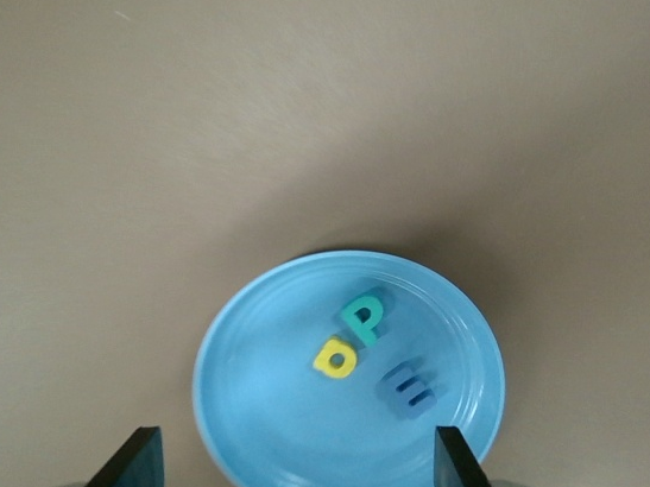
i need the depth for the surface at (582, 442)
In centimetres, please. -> 32.1 centimetres
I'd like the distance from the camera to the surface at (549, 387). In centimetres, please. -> 31.3 centimetres
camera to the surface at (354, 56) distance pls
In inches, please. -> 10.7 inches
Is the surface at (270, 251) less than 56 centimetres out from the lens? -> Yep
